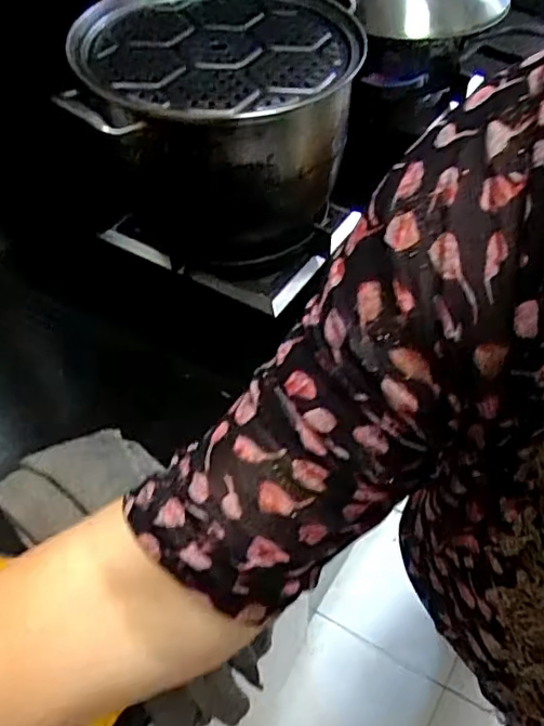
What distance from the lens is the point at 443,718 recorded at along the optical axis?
1.128 meters

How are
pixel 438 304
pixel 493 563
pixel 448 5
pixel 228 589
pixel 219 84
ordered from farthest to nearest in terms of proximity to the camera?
pixel 448 5 → pixel 219 84 → pixel 493 563 → pixel 228 589 → pixel 438 304

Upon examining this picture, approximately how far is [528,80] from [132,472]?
48.1 cm

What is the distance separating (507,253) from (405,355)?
0.049 m

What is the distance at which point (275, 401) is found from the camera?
254mm

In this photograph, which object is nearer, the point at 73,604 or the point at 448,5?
the point at 73,604

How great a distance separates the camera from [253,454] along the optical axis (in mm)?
253

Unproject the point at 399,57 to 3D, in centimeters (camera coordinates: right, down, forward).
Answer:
(17.5, -41.5, 89.1)

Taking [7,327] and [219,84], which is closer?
[219,84]

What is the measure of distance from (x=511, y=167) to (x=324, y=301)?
8.5 cm

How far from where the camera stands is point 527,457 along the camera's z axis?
0.251 meters

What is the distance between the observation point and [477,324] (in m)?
0.218

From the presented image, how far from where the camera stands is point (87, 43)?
687 mm

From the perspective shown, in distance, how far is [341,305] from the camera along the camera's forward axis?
0.806 ft

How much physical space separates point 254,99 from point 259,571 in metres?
0.492

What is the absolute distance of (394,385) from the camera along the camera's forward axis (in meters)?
0.233

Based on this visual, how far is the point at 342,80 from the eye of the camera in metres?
0.637

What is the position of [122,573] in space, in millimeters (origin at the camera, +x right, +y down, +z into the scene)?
(-63, 89, 275)

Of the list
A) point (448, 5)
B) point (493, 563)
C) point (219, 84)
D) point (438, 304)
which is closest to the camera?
point (438, 304)

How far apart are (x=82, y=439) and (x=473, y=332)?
479mm

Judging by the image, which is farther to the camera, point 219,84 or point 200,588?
point 219,84

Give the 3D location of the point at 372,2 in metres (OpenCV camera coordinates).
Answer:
(0.133, -0.473, 0.866)

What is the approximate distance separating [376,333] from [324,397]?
1.23 inches
